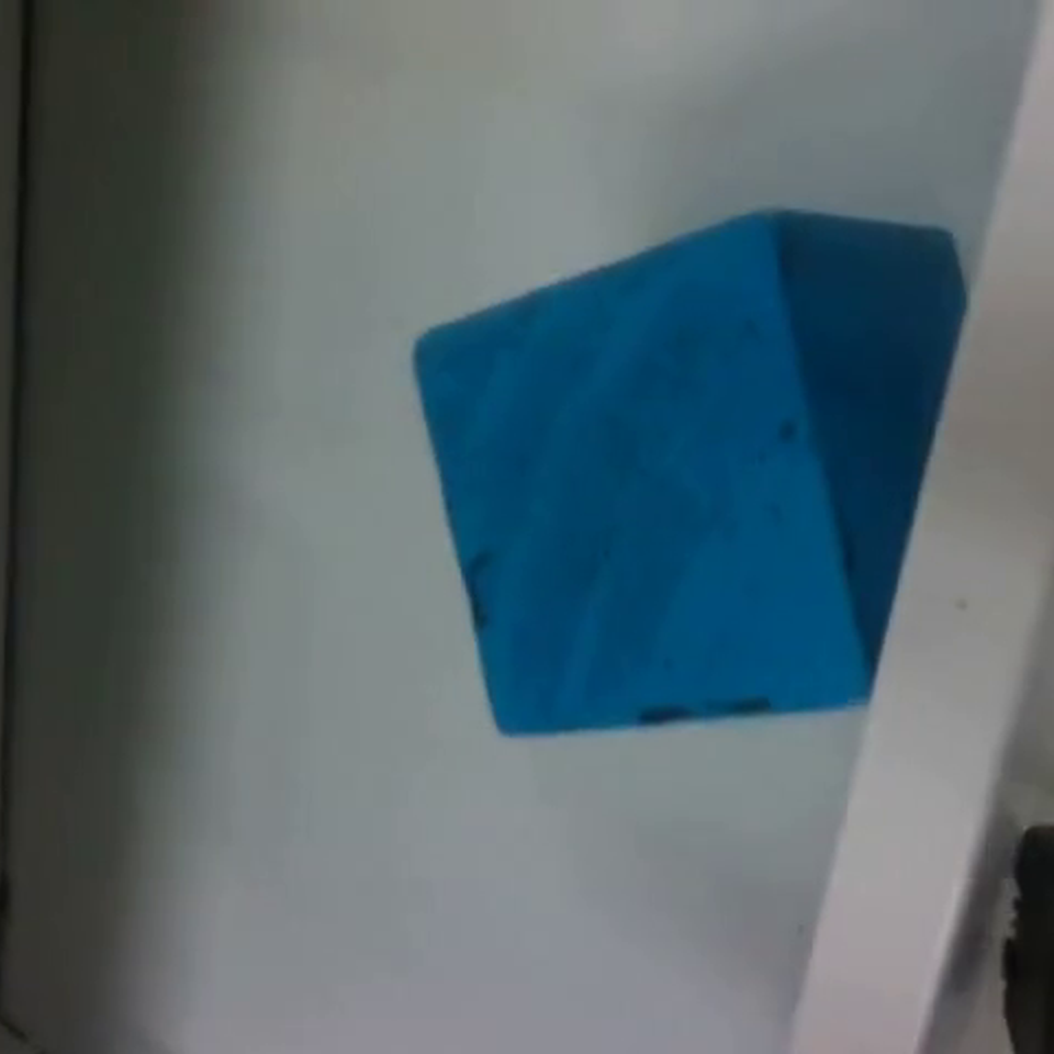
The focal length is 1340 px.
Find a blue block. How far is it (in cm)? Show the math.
Pixel: (677, 484)
Opposite edges: (682, 237), (724, 716)
Apparent size = sqrt((724 - 682)**2 + (716 - 237)**2) = 481 px
True size ~ 5.0 cm
Depth = focal length * true size / apparent size = 1340 * 5.0 / 481 = 13.9 cm
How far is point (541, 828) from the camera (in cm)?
23.6
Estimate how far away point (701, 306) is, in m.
0.137
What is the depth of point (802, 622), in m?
0.135
